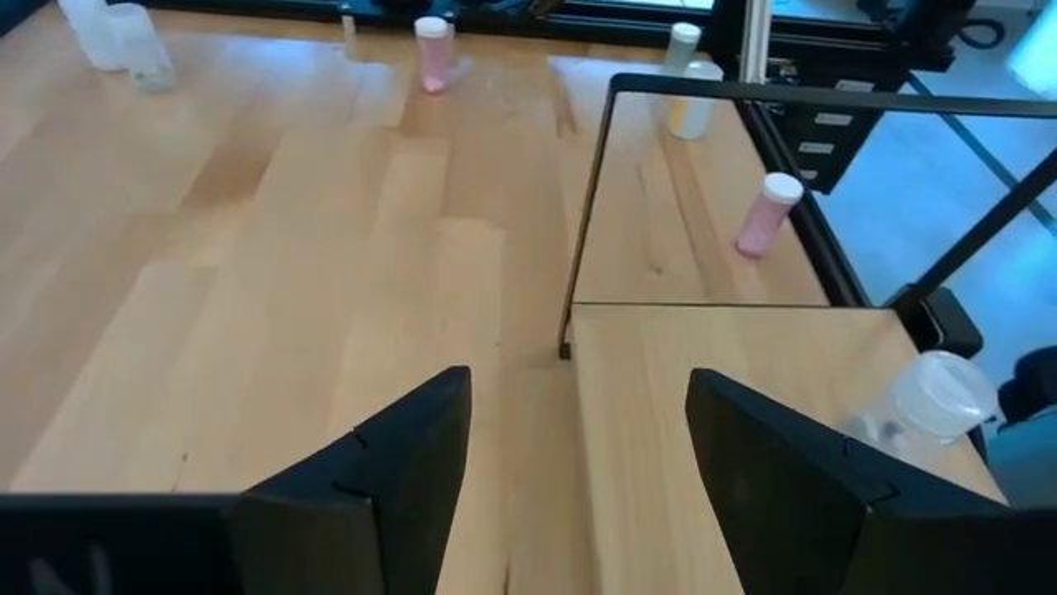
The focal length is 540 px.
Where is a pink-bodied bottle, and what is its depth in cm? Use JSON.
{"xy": [783, 189], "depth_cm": 36.2}
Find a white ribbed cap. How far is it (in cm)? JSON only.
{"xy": [684, 32], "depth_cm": 50.5}
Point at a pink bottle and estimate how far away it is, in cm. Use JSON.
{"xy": [431, 25], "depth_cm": 46.5}
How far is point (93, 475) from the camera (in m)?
0.26
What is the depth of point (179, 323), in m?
0.32
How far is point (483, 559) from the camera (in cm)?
25.6
